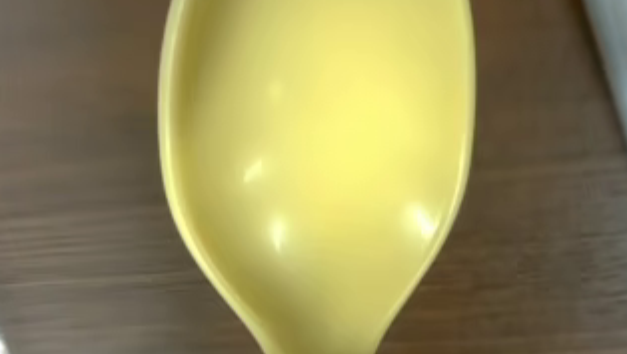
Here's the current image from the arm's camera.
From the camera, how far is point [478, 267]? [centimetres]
14.0
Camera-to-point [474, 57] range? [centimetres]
11.8
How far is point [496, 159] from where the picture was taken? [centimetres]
13.0
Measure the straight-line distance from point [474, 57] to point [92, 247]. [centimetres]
9.1
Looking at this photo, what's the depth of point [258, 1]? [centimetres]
10.6
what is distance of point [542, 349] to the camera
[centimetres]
14.8
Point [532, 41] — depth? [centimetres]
12.0
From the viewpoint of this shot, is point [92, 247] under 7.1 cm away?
Nope.
